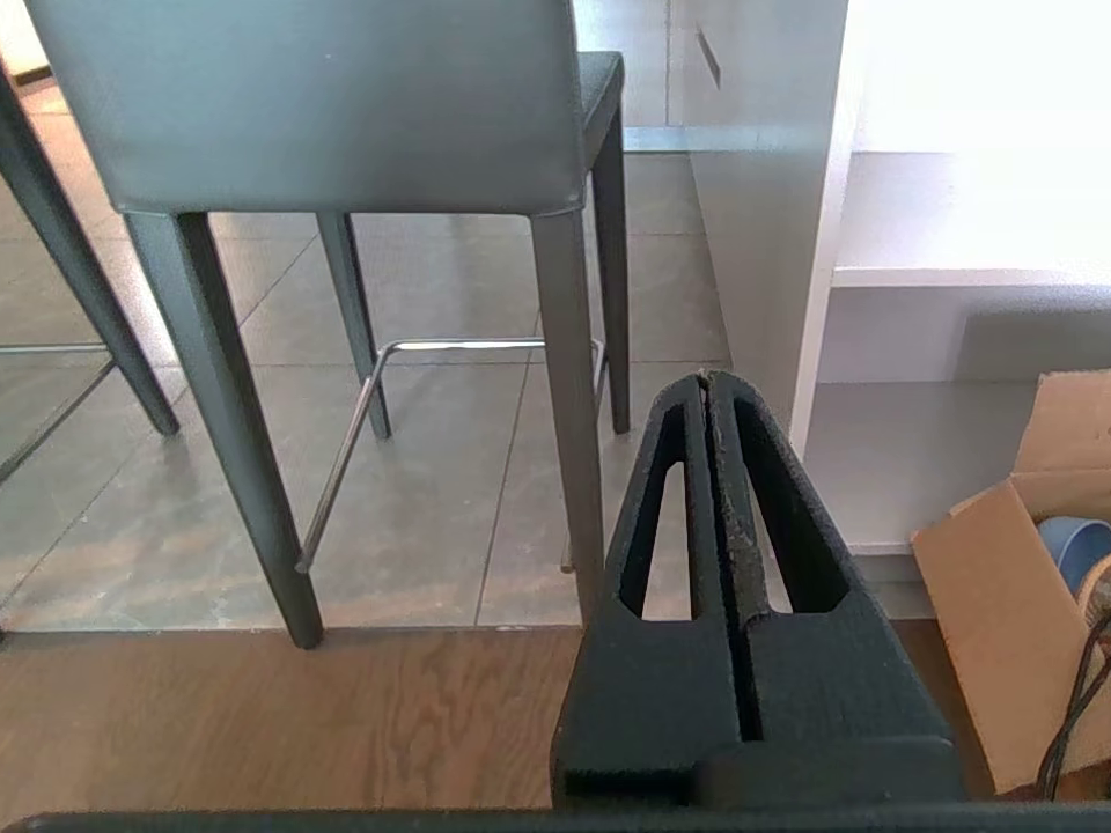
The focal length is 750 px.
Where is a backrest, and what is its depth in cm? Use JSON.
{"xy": [264, 105], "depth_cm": 55.0}
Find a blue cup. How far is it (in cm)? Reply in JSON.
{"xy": [1082, 539], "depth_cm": 79.0}
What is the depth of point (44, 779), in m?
0.782
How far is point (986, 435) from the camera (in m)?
1.034
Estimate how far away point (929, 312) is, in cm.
108.5
